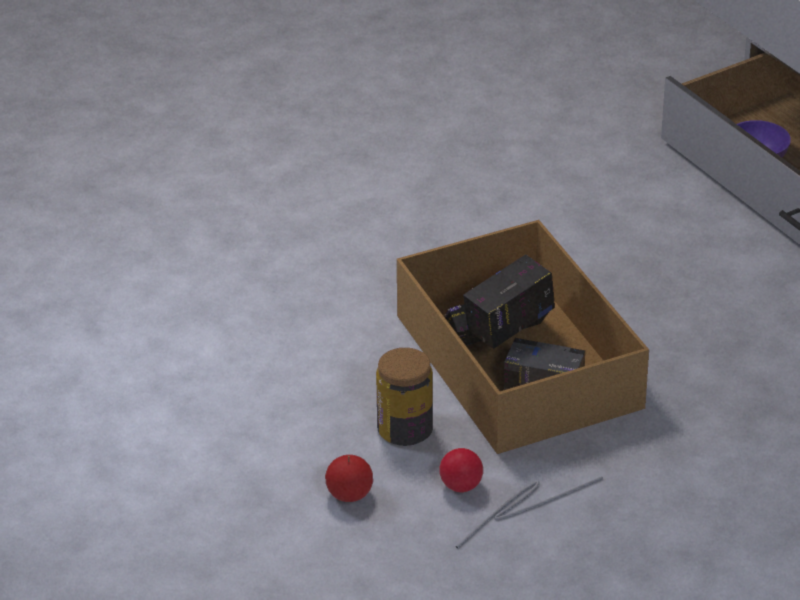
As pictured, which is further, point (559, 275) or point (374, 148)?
point (374, 148)

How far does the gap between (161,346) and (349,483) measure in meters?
0.507

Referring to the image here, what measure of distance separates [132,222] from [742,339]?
1.086m

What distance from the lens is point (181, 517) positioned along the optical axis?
3487 mm

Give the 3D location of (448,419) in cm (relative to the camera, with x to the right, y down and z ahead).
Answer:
(7.6, 18.8, 365.8)

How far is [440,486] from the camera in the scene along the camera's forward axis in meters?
3.535

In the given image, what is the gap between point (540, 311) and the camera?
3703mm

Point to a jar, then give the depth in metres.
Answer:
(404, 396), 3.540 metres

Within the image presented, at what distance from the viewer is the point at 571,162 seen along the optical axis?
4219mm

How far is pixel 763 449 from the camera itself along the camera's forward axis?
11.789ft

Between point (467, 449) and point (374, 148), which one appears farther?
point (374, 148)

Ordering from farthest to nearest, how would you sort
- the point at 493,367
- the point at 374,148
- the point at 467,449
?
the point at 374,148 > the point at 493,367 > the point at 467,449

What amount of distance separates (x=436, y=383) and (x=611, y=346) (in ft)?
0.938

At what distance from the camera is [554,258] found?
3843 mm

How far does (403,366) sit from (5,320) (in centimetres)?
73.8

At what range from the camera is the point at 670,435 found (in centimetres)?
362.2

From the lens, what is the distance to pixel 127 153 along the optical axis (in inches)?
167.66

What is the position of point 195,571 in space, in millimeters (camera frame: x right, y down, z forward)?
(-298, 396, 3395)
